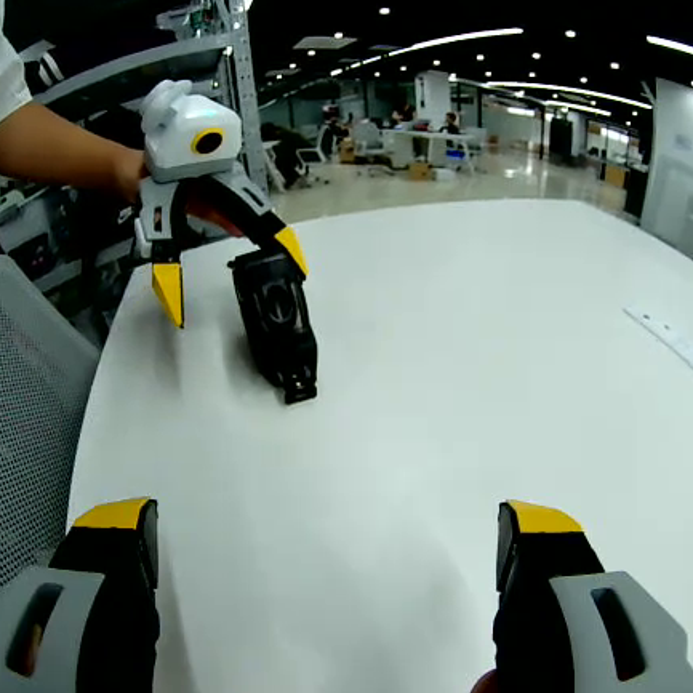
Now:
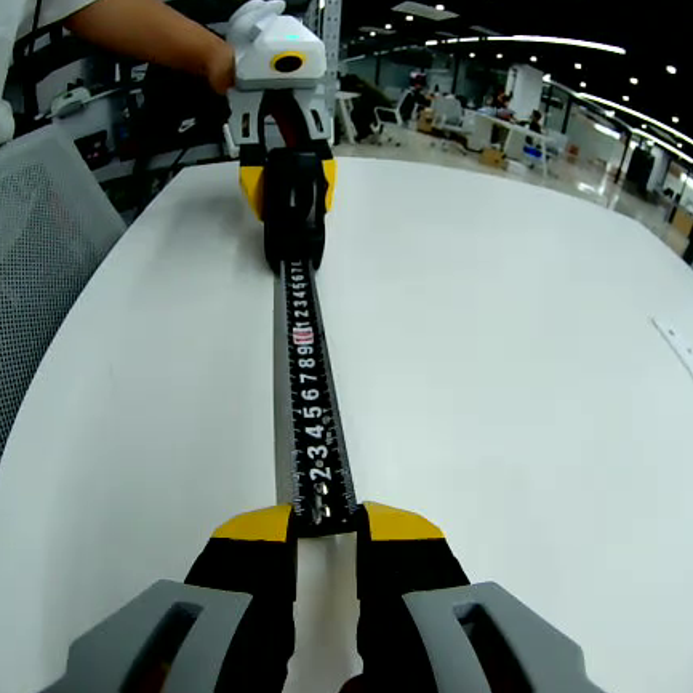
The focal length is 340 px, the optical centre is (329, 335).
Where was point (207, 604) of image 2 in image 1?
on the gripper
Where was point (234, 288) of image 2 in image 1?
[234, 405]
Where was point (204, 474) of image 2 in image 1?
[278, 601]
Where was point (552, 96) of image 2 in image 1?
[462, 94]
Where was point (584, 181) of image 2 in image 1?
[511, 167]
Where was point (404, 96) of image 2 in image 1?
[322, 133]
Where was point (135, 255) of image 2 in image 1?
[118, 383]
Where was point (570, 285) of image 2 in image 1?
[542, 301]
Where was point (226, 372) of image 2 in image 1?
[260, 498]
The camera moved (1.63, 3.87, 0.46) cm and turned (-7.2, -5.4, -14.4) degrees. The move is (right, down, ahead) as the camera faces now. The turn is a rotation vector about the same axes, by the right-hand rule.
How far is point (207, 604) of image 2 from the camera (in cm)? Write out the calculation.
Same point in image 1: it moves with the camera, so can't triangulate
Depth by eye ≈ 4.8 cm
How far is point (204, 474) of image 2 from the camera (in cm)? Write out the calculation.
Same point in image 1: (278, 601)
Lens distortion: too large to triangulate
Depth by eye ≈ 13.8 cm
